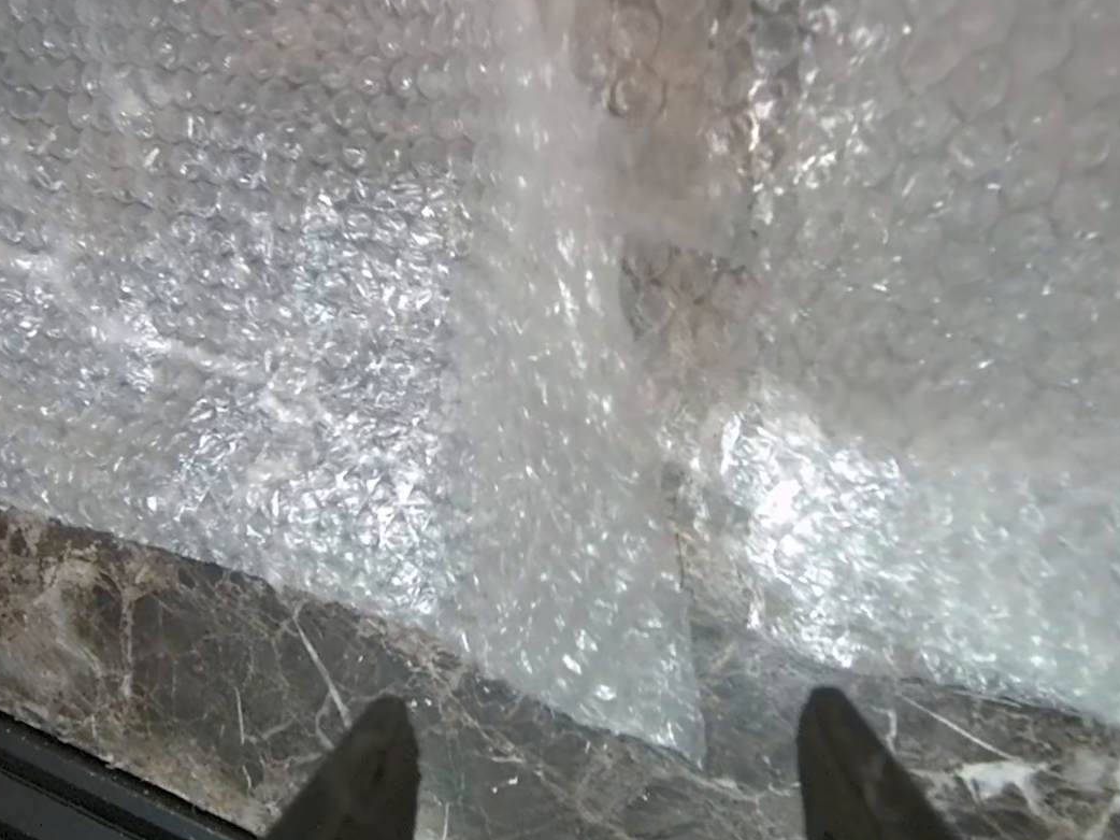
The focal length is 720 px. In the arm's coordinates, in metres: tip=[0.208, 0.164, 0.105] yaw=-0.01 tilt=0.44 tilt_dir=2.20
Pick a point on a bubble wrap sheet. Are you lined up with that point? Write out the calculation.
Bubble wrap sheet: pixel (319, 129)
Where the gripper would land: (709, 488)
Offset right in the image ≈ -0.112 m
Offset up in the image ≈ 0.088 m
Image right, in the arm's axes = (cos(yaw), sin(yaw)) = (cos(-0.01), sin(-0.01)) = (1.000, -0.010)
Image up, in the arm's axes = (-sin(yaw), cos(yaw)) = (0.010, 1.000)
Move = offset right × image right + offset up × image up = -0.112 × (1.000, -0.010) + 0.088 × (0.010, 1.000) = (-0.111, 0.089) m
New position = tip + move = (0.208, 0.164) + (-0.111, 0.089) = (0.097, 0.253) m
Length of the move = √((-0.111)² + 0.089²) = 0.142 m
Lined up (within 0.02 m)? 0.142 ≥ 0.02, so no
